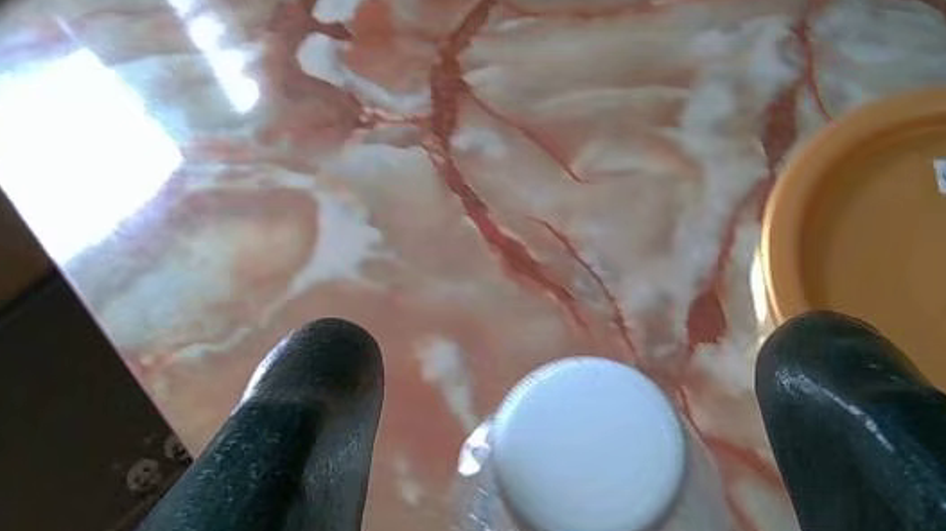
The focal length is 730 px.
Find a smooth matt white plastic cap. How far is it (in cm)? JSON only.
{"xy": [586, 436], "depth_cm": 10.8}
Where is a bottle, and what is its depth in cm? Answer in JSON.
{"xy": [595, 517], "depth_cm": 10.3}
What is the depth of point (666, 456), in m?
0.107
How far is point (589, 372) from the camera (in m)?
0.113
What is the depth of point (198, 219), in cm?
30.5
